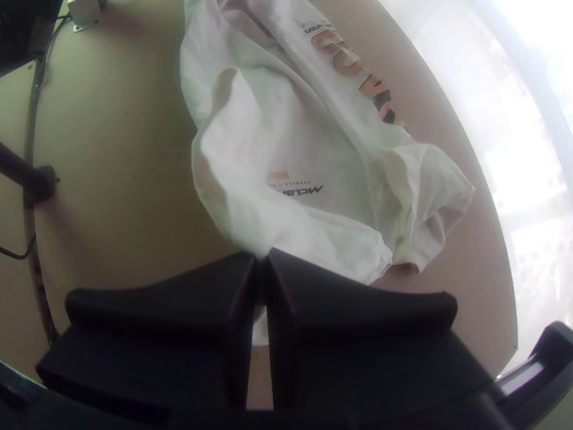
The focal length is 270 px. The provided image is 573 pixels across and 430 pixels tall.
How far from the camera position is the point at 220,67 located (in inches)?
11.87

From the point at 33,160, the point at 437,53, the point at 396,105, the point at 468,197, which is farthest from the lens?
the point at 437,53

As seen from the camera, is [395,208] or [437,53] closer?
[395,208]

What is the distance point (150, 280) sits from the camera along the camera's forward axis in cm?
26.7

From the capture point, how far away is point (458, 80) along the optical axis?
0.59 m

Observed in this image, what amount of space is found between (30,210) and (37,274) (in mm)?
83

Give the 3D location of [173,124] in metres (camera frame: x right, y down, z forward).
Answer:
(-0.143, -0.112, 0.310)

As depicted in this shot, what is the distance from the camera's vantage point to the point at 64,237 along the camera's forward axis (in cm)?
24.4

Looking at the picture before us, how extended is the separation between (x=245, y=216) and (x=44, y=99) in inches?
16.12

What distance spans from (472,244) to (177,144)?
1.636 feet

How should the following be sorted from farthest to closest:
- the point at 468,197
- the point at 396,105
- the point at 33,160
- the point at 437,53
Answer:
the point at 437,53, the point at 396,105, the point at 468,197, the point at 33,160

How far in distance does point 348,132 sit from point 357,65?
0.431ft

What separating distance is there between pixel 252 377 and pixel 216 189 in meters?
0.26

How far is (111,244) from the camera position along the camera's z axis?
261mm

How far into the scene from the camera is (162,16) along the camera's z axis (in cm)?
34.2

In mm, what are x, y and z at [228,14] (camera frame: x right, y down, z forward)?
(-82, -299, 324)

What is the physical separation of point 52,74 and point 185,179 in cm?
30.7

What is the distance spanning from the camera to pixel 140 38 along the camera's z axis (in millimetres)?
322

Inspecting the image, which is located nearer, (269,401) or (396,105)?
(269,401)

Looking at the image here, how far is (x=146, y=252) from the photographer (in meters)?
0.27

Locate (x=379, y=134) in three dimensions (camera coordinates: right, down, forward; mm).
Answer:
(135, -113, 367)

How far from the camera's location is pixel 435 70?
56.5 centimetres
